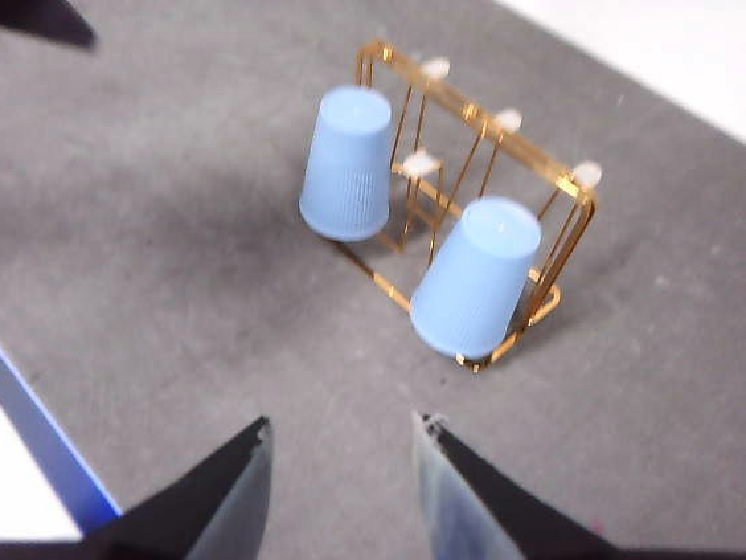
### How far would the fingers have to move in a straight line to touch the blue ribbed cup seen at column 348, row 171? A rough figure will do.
15 inches.

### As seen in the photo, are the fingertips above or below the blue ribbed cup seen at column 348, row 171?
Below.

